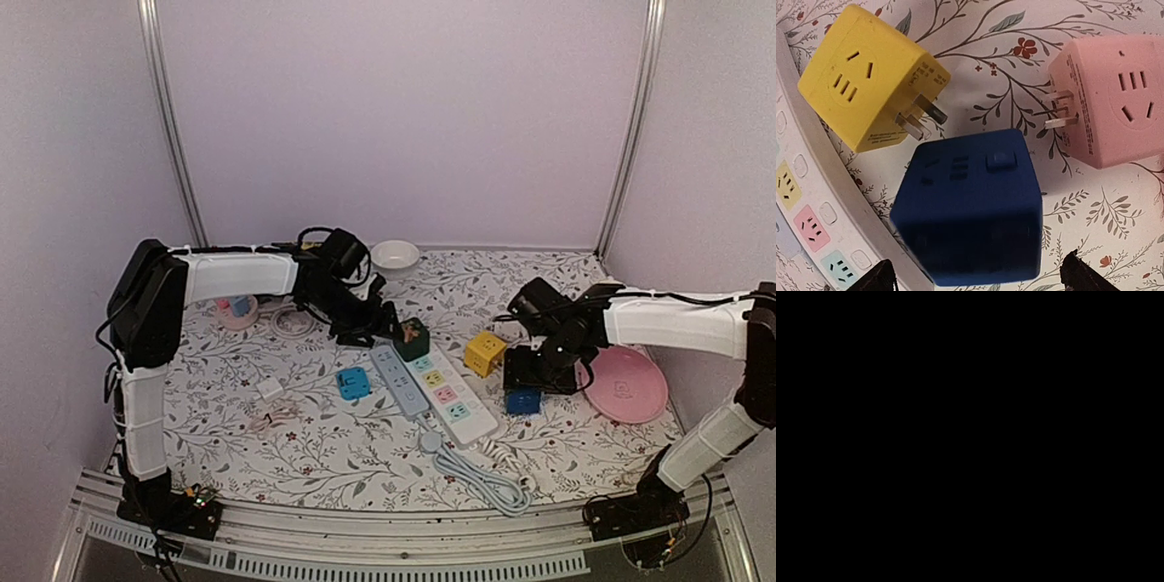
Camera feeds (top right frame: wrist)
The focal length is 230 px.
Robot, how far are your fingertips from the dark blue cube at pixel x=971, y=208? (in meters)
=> 0.037 meters
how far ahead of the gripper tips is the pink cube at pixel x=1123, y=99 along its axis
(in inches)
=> 0.8 inches
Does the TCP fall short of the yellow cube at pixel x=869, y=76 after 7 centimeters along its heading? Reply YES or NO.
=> NO
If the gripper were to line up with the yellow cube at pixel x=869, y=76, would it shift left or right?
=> Left
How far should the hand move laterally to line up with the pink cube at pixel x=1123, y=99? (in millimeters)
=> Right 62 millimeters
